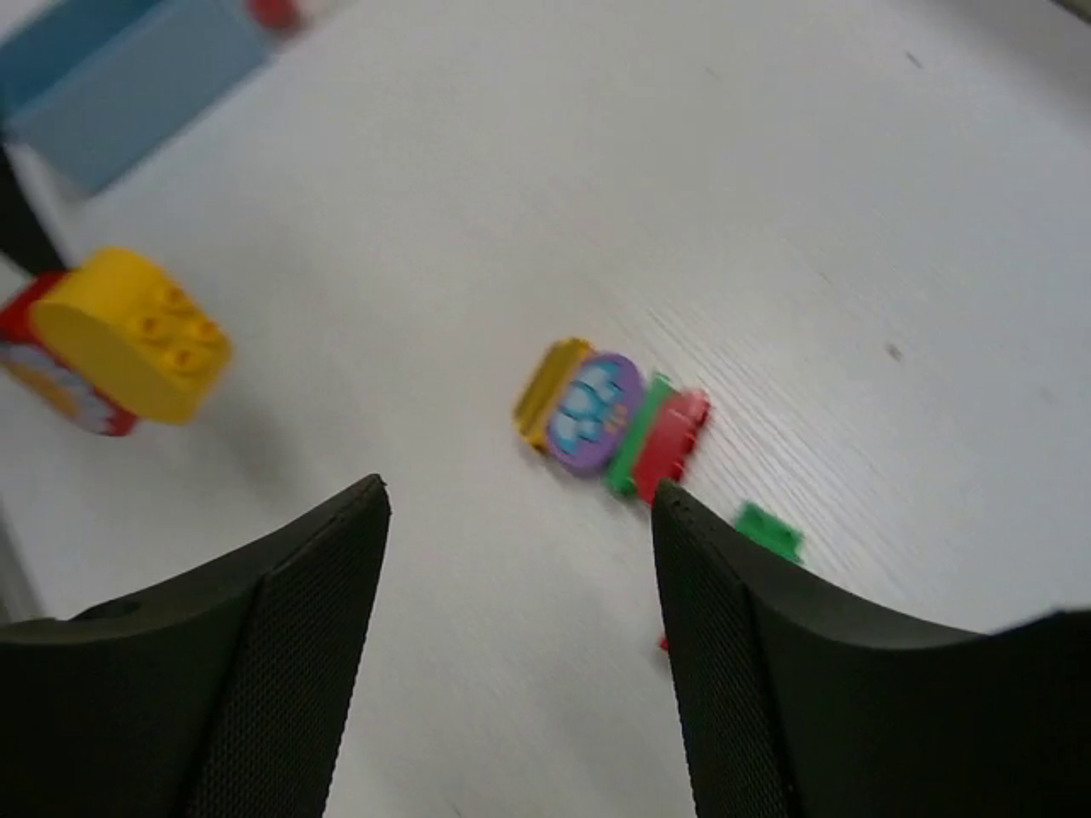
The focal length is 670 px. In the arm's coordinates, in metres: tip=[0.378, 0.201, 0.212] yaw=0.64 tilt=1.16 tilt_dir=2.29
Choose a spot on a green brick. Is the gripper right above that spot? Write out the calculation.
Green brick: at (619, 481)
Where the gripper would land: (603, 556)
Error right in the image ≈ 0.011 m
Error up in the image ≈ 0.034 m
Image right, in the arm's axes = (cos(yaw), sin(yaw)) = (cos(0.64), sin(0.64)) = (0.802, 0.597)
Image up, in the arm's axes = (-sin(yaw), cos(yaw)) = (-0.597, 0.802)
Move = error right * image right + error up * image up = 0.011 * (0.802, 0.597) + 0.034 * (-0.597, 0.802) = (-0.011, 0.034) m
Target = tip + move = (0.378, 0.201) + (-0.011, 0.034) = (0.367, 0.235) m
Length of the move = sqrt((-0.011)^2 + 0.034^2) = 0.036 m
Lined up (within 0.02 m)? 0.036 >= 0.02, so no
